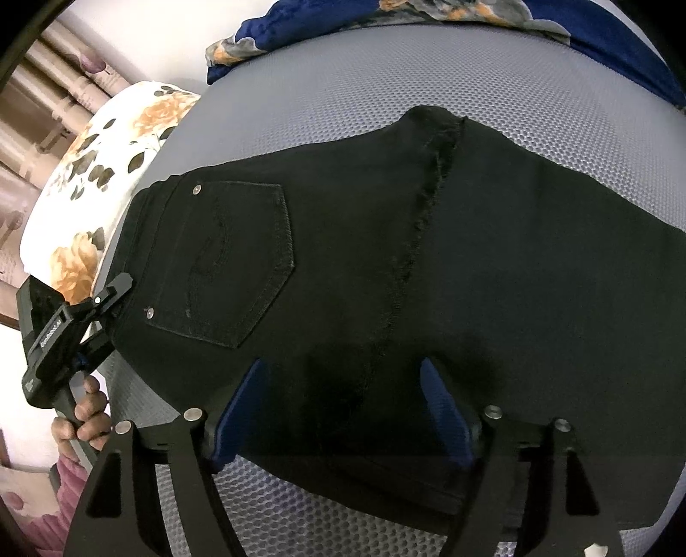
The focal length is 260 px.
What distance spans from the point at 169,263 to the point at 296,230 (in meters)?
0.12

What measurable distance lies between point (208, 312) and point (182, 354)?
0.124 feet

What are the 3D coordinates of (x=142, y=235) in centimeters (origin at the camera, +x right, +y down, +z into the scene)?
(-19.2, -5.3, 19.9)

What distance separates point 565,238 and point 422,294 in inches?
3.51

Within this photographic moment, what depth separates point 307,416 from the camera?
0.407 ft

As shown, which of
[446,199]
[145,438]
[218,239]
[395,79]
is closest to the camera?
[145,438]

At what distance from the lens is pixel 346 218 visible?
0.15 metres

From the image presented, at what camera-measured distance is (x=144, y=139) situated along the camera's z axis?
0.38 meters

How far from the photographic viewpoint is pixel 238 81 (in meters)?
0.34

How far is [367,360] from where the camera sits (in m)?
0.12

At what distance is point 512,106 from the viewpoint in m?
0.14

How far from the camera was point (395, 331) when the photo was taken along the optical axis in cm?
12.3

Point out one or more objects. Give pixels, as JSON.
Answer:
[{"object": "floral pillow", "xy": [99, 180]}]

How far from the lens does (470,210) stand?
12.5cm

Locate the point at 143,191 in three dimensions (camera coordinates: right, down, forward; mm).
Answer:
(-212, -107, 210)

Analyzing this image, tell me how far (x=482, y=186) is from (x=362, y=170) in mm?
77

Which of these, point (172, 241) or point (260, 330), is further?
point (172, 241)

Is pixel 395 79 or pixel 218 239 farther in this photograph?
pixel 395 79
